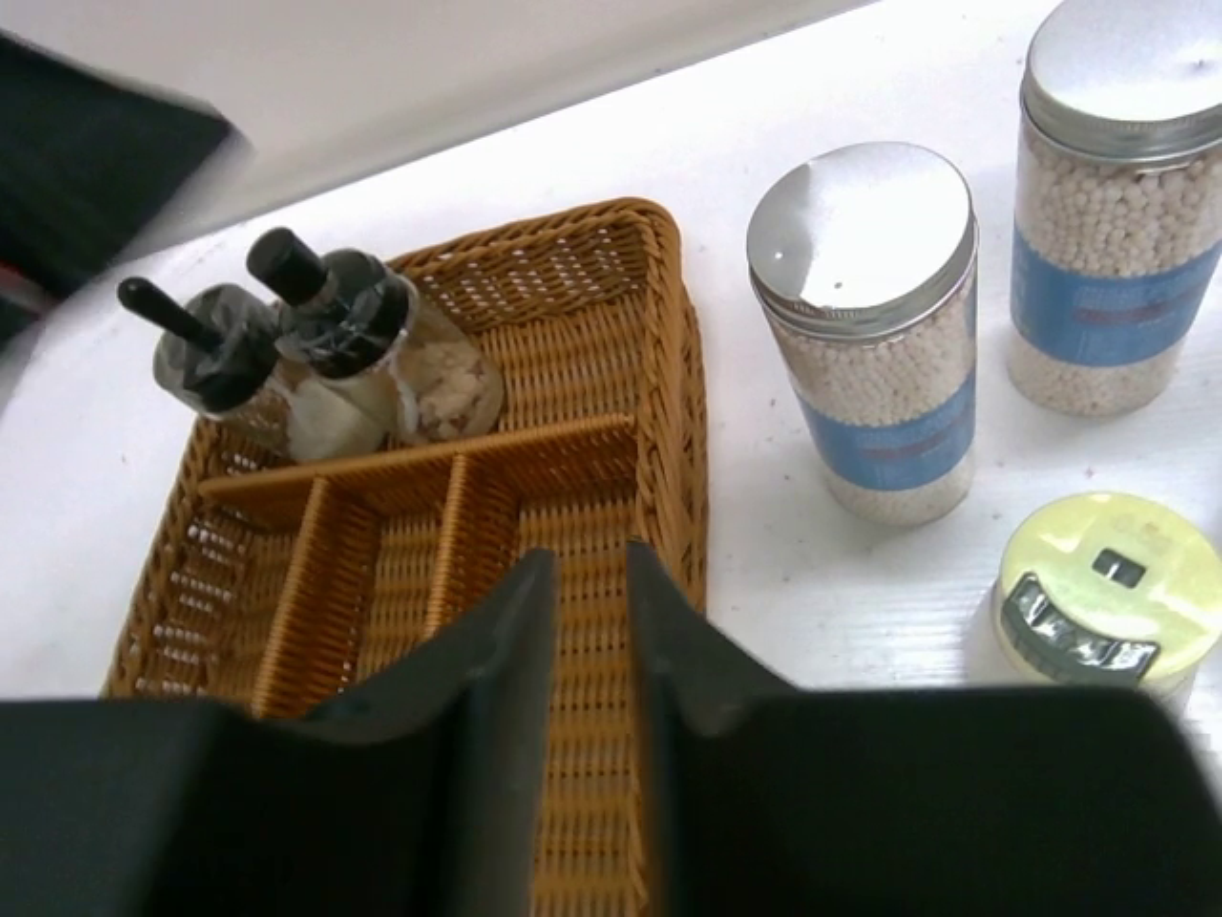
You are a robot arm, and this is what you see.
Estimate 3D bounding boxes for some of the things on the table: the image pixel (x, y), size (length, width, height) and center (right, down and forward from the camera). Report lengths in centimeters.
- clear jar with silver lid: [862, 258], [5.5, 5.4, 15.0], [9.3, -2.7, 25.5] cm

